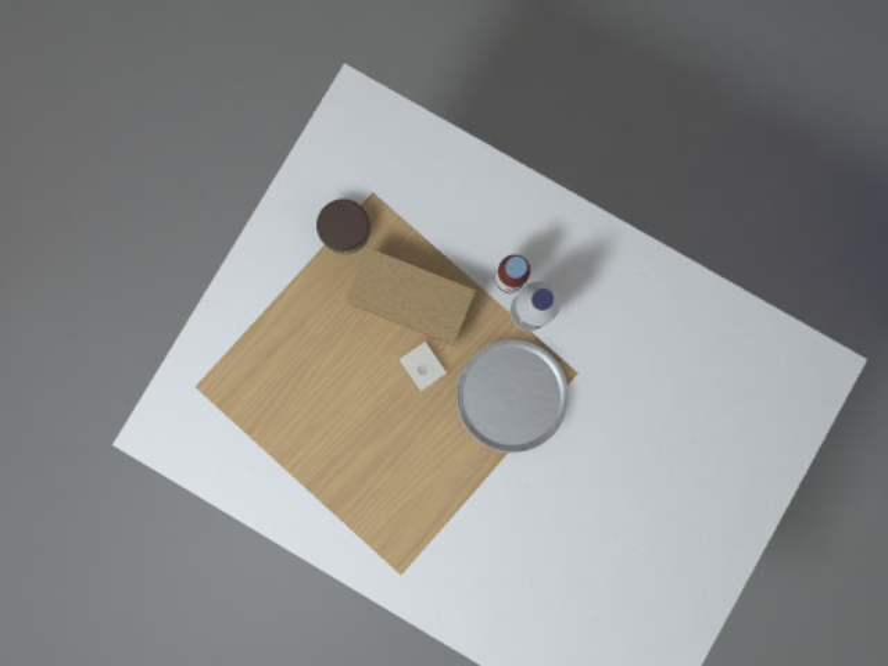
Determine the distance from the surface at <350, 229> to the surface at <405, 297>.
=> about 14.6 cm
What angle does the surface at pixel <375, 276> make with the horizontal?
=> about 0 degrees
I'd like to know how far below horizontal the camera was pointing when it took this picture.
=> about 86 degrees
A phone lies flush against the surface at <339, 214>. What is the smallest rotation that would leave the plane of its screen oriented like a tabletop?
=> about 0 degrees
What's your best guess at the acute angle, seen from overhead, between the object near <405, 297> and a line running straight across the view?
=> about 22 degrees
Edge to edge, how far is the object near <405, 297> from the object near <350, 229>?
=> about 1.7 cm
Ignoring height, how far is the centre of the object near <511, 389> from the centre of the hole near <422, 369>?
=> about 14.8 cm
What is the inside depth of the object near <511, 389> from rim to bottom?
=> about 1.2 cm
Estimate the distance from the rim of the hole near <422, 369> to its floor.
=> about 0.8 cm
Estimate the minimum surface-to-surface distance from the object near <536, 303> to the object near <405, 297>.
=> about 6.1 cm
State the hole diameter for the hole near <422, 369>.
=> about 1.7 cm
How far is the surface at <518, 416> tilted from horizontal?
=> about 0 degrees
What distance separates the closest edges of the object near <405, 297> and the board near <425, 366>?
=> about 1.0 cm
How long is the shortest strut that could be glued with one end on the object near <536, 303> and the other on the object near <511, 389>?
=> about 1.9 cm
